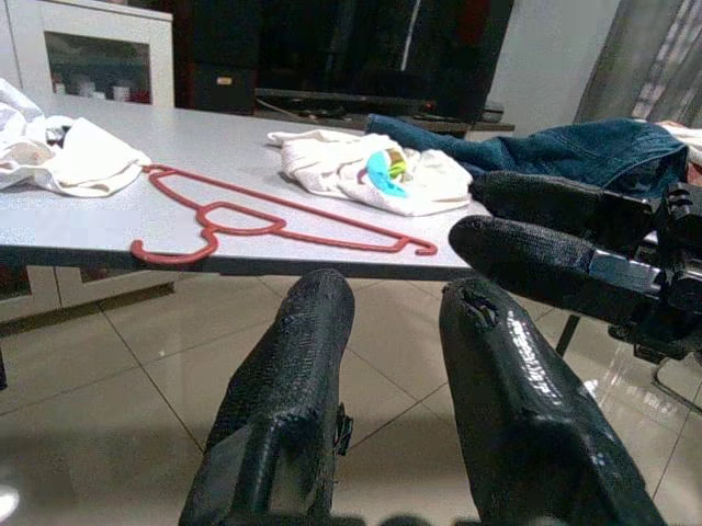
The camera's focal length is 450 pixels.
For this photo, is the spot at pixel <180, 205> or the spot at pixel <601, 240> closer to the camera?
The spot at pixel <601, 240>
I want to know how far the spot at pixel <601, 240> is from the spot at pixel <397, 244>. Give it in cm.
25.0 cm
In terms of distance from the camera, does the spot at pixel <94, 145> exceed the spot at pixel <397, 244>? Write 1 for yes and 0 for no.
1
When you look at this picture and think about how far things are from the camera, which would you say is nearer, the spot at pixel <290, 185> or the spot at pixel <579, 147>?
The spot at pixel <290, 185>
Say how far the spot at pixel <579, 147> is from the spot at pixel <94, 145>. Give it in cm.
68.0 cm
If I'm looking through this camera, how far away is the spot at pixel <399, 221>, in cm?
51.2 cm
